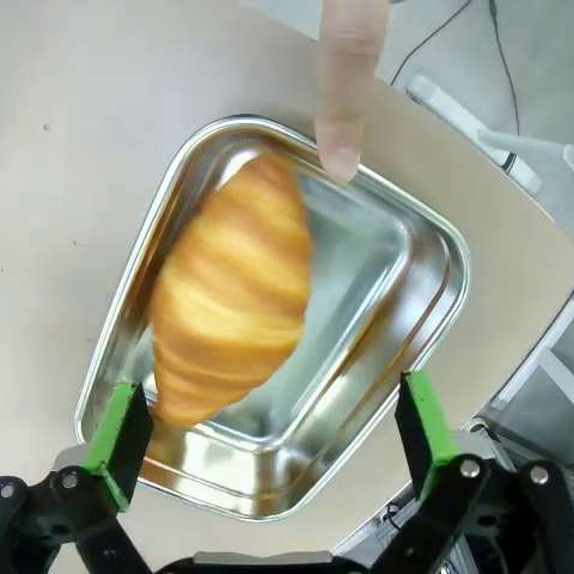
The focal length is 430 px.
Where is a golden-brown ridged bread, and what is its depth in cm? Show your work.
Location: (231, 292)
Endpoints: (155, 286), (309, 291)
Span in the image = √((309 − 155)² + (291 − 286)²) = 154 px
Real span ≈ 6.3 cm
Depth = focal length × real span ÷ span in the image = 430 × 6.3 ÷ 154 = 17.6 cm
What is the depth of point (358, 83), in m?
0.118
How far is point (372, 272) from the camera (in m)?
0.216
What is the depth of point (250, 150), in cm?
18.8
